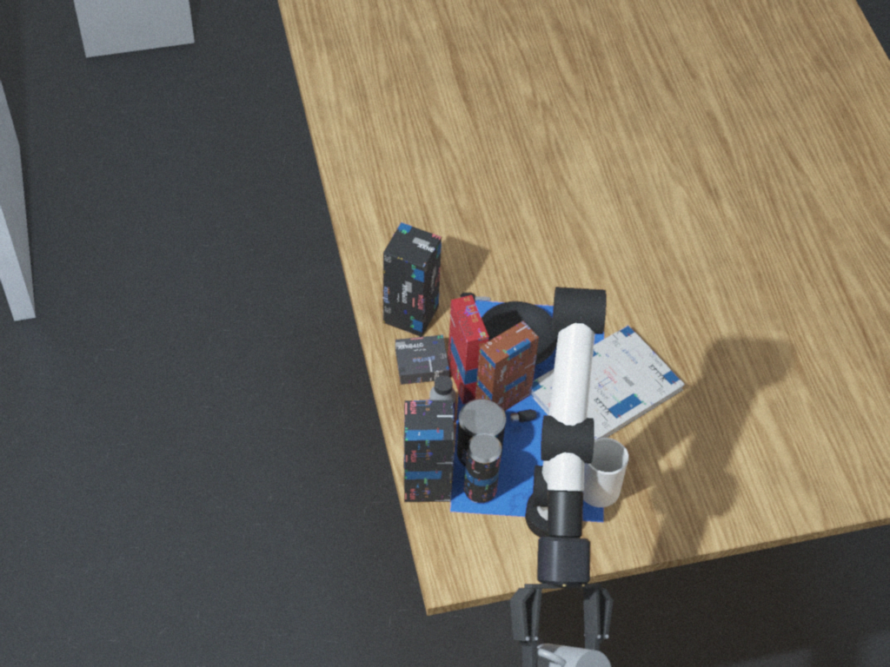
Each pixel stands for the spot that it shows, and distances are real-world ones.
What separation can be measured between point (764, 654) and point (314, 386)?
111.2cm

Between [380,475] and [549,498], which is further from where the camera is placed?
[380,475]

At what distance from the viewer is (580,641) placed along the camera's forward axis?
3043 millimetres

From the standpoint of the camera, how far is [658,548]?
241.1cm

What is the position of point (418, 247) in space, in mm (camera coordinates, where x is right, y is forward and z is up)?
(-43, 2501, 141)

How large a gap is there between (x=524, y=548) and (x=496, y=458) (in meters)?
0.16

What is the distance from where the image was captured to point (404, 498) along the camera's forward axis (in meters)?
2.44

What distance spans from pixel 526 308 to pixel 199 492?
94.2 cm

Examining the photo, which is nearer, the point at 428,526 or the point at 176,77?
the point at 428,526

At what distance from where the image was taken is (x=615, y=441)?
240.1cm

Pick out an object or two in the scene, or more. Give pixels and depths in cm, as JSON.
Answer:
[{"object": "plug", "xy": [523, 416], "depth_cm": 252.5}, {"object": "mug", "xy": [605, 472], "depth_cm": 236.7}]

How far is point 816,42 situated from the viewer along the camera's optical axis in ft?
10.15

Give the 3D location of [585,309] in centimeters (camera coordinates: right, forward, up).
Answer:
(19.2, 209.2, 3.3)

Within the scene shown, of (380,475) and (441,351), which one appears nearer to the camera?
(441,351)

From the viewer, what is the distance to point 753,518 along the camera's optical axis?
244.7 cm

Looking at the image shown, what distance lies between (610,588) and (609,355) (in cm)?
70.4

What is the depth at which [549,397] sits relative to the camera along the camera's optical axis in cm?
254.8

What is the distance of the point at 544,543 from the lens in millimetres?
2076
